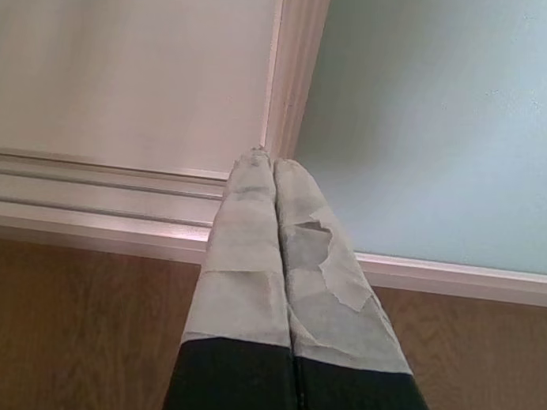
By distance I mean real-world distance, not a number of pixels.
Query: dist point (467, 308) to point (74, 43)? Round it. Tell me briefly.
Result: Just about 27 inches.
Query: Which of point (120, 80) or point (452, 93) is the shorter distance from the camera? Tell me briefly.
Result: Point (452, 93).
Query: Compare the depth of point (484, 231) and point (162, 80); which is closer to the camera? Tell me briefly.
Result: Going with point (484, 231).
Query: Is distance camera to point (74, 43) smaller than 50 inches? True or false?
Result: true
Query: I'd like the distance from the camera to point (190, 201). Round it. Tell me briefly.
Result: Somewhere near 27 inches.
